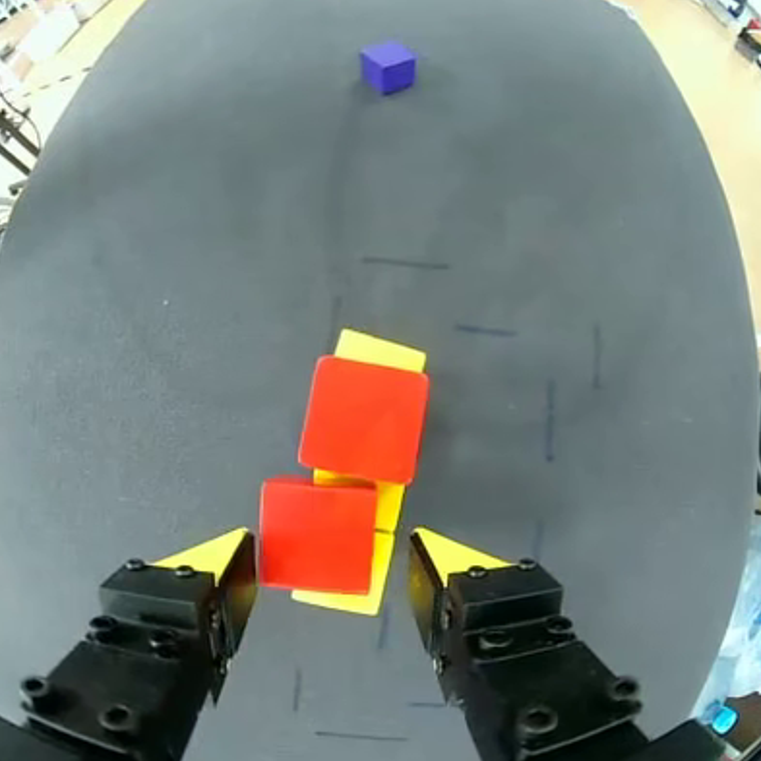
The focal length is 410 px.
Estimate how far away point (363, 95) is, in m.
0.256
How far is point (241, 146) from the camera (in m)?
0.257
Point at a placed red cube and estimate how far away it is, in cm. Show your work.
Location: (365, 409)
Edges: (308, 410), (421, 431)
Size in the image = √((421 - 308)² + (431 - 410)²) = 115 px
Real size ≈ 2.9 cm
Depth = focal length · real size / size in the image = 410 · 2.9 / 115 = 10.3 cm
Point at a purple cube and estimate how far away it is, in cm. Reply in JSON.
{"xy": [386, 60], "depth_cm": 22.7}
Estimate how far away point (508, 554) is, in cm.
20.4
